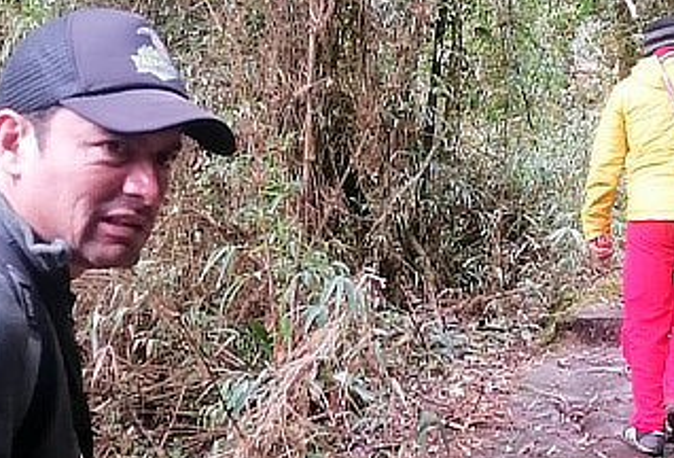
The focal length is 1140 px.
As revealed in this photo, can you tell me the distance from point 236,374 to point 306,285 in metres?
0.52

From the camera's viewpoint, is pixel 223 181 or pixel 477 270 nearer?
pixel 223 181

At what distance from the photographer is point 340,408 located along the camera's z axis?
187 inches

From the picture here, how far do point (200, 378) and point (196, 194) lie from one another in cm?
85

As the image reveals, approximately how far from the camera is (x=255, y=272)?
5152 millimetres

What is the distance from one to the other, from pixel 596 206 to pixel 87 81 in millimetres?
3551

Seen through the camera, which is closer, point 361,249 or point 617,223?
point 361,249

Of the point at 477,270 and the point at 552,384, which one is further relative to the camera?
the point at 477,270

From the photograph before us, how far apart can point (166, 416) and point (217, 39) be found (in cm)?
178

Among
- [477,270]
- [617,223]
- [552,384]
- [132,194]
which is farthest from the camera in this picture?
[617,223]

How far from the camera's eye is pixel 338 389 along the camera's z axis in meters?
4.73

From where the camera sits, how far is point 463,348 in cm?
596

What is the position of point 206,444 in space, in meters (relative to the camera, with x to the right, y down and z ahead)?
(-0.59, 0.97, 5.11)

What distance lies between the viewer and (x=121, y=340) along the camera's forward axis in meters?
5.26

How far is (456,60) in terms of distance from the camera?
6226mm

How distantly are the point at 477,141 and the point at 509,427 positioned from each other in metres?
2.19

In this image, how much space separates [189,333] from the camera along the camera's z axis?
17.1ft

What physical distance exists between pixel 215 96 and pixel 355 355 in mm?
1517

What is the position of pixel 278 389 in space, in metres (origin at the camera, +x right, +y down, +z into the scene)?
(-0.24, 0.65, 4.61)

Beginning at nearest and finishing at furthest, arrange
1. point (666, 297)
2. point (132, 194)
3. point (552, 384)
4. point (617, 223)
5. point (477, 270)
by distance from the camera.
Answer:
point (132, 194)
point (666, 297)
point (552, 384)
point (477, 270)
point (617, 223)

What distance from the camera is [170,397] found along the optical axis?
5.23 meters

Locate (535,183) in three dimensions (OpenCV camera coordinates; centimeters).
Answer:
(130, -30, 746)

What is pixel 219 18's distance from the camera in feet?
17.8
